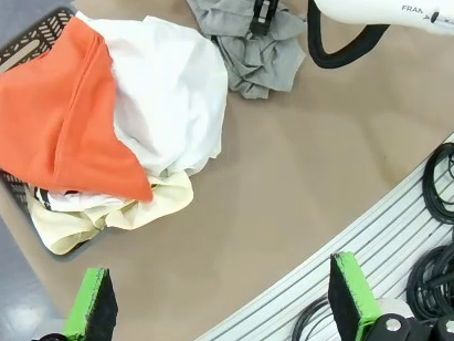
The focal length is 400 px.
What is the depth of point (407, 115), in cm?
67.3
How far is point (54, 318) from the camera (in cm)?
138.5
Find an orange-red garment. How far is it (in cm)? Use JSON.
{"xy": [38, 117], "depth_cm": 44.3}
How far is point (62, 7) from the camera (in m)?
0.527
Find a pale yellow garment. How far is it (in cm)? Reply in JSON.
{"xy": [63, 229], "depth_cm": 46.2}
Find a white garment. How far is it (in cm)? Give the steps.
Pixel: (168, 69)
Endpoints: (143, 20), (194, 172)
Size in the image = √((194 − 143)² + (172 − 20)²) = 160 px
Real size ≈ 21.9 cm
Distance = focal length × real size / size in the image = 400 × 21.9 / 160 = 54.8 cm
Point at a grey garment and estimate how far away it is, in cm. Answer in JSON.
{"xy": [262, 63], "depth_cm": 63.5}
